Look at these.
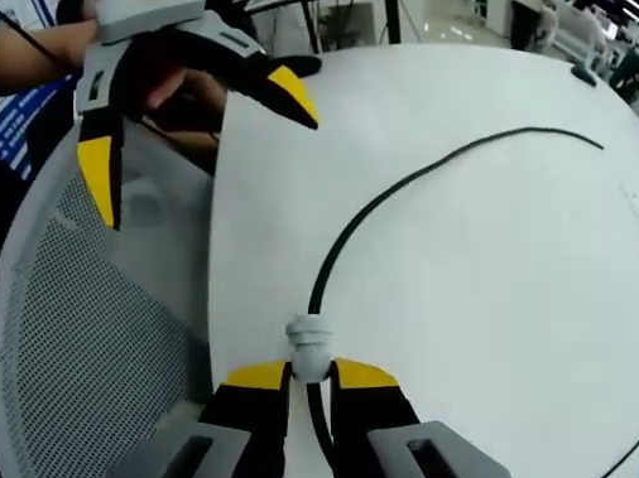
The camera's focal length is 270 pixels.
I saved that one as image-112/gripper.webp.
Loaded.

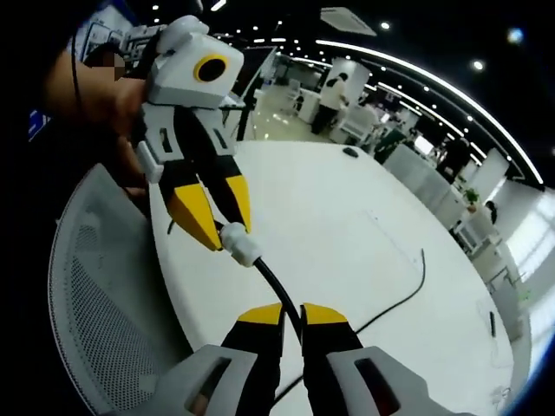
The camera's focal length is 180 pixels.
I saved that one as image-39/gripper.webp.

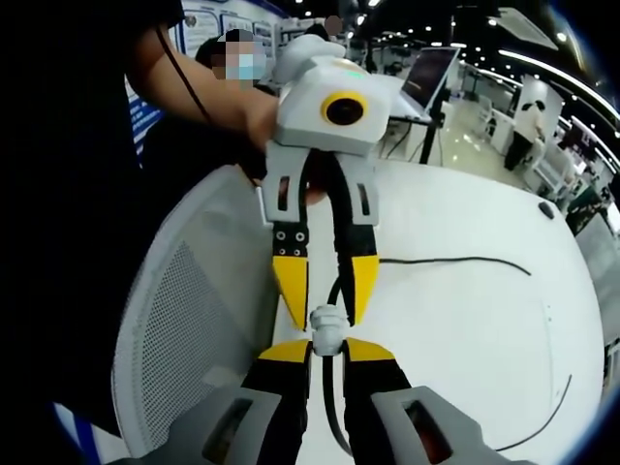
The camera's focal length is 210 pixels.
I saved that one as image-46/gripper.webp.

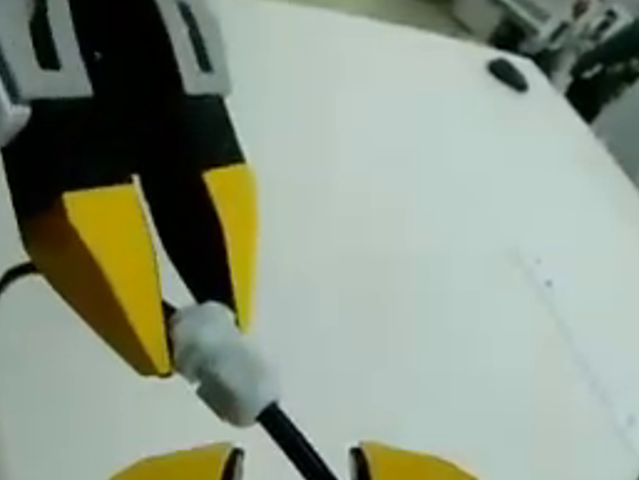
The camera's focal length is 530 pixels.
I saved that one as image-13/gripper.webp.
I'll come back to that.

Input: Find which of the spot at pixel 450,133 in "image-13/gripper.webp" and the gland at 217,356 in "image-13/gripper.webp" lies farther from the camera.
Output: The spot at pixel 450,133 in "image-13/gripper.webp".
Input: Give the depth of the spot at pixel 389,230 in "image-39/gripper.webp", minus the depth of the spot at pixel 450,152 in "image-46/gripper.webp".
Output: -164.8 cm.
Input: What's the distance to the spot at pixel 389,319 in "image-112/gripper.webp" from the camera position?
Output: 18.8 cm.
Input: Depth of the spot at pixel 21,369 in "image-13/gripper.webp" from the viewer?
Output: 27.0 cm.
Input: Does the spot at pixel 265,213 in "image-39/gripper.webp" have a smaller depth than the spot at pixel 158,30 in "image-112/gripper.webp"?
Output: No.
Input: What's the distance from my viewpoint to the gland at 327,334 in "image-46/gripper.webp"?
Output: 11.1 cm.
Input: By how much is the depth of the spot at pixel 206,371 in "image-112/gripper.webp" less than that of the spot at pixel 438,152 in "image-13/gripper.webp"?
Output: 44.0 cm.
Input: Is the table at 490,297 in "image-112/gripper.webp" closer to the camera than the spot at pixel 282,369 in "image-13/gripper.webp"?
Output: Yes.
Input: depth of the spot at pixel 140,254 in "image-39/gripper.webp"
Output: 25.0 cm.
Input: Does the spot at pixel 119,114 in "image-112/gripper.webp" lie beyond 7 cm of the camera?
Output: Yes.
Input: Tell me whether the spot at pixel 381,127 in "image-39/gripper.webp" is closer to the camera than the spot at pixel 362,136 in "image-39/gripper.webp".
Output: No.
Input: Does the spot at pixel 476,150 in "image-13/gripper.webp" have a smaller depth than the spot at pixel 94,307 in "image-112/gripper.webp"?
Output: No.
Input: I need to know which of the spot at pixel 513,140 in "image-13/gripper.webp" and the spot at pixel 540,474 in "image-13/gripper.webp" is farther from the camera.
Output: The spot at pixel 513,140 in "image-13/gripper.webp".
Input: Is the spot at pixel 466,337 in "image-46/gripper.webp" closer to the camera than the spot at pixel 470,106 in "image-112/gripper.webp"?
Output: Yes.
